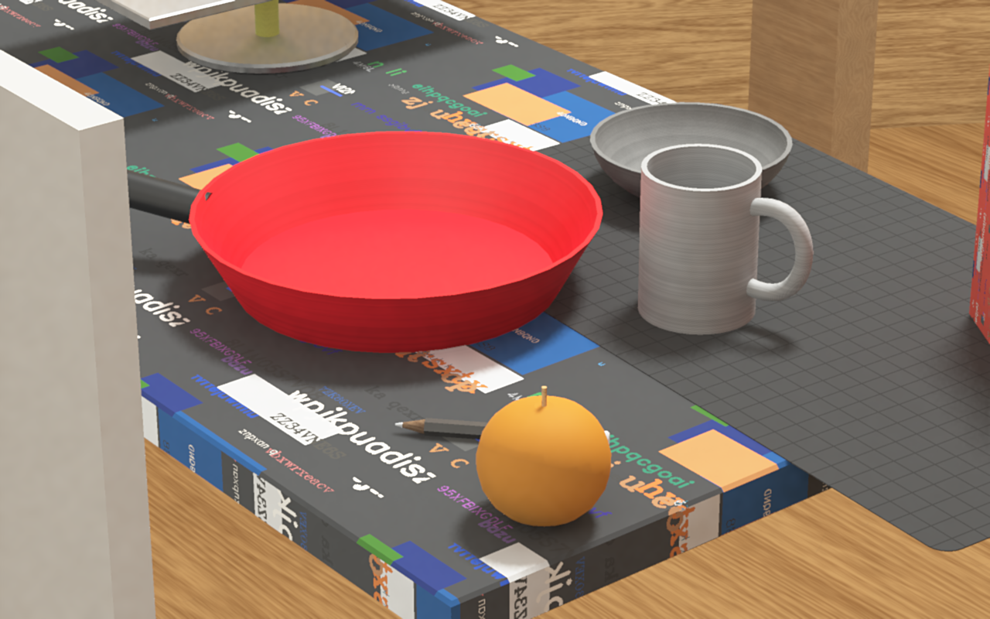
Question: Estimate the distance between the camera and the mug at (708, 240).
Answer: Looks like 5.0 ft.

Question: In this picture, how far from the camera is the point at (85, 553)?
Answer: About 3.8 ft from the camera.

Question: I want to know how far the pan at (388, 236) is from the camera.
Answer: Roughly 5.5 ft from the viewpoint.

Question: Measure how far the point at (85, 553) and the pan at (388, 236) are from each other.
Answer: 1.8 ft

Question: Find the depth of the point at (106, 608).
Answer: It's about 3.8 ft away.

